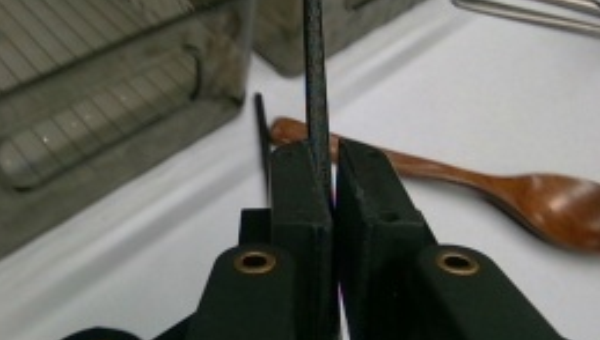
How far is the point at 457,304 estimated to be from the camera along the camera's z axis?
2.55 inches

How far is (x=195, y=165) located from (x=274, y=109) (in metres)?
0.05

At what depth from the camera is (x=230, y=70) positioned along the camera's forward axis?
0.22 m

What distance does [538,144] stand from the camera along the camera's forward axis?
0.914 ft

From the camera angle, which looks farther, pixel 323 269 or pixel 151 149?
pixel 151 149

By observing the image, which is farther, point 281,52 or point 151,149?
point 281,52

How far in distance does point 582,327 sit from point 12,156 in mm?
235

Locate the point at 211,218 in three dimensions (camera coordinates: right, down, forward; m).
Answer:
(-0.039, 0.021, 0.222)

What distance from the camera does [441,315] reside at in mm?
65

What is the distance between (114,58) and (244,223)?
0.11m

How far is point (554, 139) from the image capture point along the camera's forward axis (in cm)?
28.3

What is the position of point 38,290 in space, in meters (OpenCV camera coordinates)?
(-0.102, 0.047, 0.193)

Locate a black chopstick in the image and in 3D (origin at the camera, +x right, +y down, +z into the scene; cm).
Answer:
[313, 21], at (0.4, -3.9, 13.1)

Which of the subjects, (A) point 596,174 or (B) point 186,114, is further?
(A) point 596,174

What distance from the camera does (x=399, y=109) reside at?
27.8cm

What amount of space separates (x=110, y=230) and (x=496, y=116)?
0.21 metres

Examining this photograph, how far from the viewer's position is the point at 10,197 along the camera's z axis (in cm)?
17.5

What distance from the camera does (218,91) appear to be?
0.23 metres
